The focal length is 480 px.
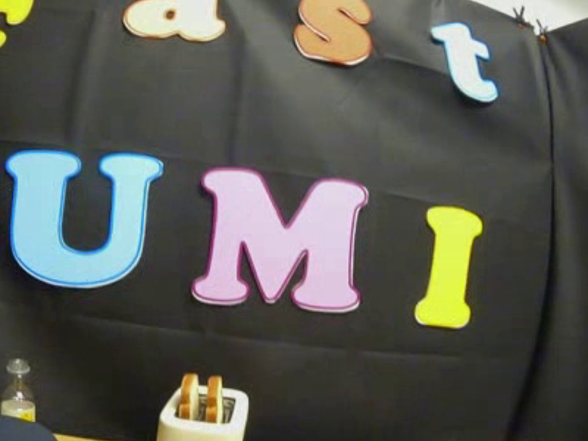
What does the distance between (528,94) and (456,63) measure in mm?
263

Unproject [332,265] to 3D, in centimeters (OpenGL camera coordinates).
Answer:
(8.3, -10.3, -97.7)

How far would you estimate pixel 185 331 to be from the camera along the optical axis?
0.886 m

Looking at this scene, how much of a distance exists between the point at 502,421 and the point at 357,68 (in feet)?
3.318

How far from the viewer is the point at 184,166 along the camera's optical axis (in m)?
0.945

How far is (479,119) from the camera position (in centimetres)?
111.8

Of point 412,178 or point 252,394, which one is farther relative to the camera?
point 412,178

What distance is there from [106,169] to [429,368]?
33.58 inches

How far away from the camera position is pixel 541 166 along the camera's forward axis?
1.141 m

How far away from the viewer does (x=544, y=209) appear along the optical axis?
1.118 meters

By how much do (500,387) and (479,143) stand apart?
25.91 inches

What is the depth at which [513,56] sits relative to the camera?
118.9 centimetres

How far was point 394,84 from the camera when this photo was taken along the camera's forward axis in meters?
1.073

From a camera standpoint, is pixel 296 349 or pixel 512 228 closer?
pixel 296 349

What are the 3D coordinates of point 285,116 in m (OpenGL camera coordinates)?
(-0.009, 0.253, -0.999)

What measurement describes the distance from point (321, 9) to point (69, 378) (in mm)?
1114

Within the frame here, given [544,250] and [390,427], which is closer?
[390,427]

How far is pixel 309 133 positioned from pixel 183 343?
563mm

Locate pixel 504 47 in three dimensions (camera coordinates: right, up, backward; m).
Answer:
(0.644, 0.569, -1.188)

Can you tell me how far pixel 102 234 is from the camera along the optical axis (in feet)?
2.901

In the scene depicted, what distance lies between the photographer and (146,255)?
2.941 feet
